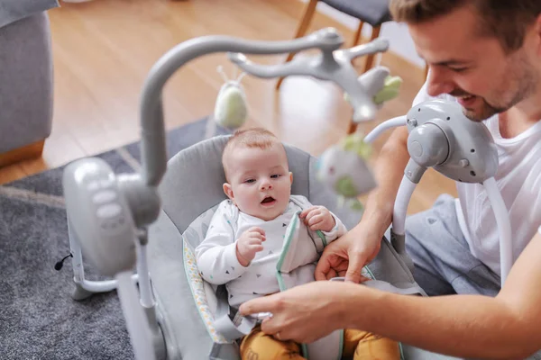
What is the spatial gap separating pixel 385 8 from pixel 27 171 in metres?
1.41

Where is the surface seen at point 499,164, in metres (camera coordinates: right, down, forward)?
(0.46, -0.03, 1.14)

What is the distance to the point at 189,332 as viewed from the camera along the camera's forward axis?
3.44 feet

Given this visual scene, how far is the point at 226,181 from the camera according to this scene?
1.44 metres

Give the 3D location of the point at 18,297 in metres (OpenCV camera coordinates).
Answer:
(-0.74, 0.34, 1.68)

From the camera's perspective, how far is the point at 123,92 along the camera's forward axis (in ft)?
8.31

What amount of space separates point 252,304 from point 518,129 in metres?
0.62

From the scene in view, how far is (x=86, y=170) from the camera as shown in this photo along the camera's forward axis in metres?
0.74

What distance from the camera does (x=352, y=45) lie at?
286 cm

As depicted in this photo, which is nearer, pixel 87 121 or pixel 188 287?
pixel 188 287

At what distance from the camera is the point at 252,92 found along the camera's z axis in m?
2.61

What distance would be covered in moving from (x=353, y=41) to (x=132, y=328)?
2.36 meters

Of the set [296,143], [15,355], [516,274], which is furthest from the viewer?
[296,143]

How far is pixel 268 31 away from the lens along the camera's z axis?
10.0 feet

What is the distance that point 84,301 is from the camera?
169 centimetres

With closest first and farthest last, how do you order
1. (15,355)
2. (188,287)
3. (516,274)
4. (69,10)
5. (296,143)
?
(516,274)
(188,287)
(15,355)
(296,143)
(69,10)

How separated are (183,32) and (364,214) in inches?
80.4

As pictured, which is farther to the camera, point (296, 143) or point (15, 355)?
point (296, 143)

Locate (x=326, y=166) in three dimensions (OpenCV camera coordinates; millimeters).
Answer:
(67, -16, 685)

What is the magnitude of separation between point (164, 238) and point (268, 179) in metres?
0.27

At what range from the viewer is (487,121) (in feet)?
3.90

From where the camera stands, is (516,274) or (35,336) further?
(35,336)

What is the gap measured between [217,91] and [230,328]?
168cm
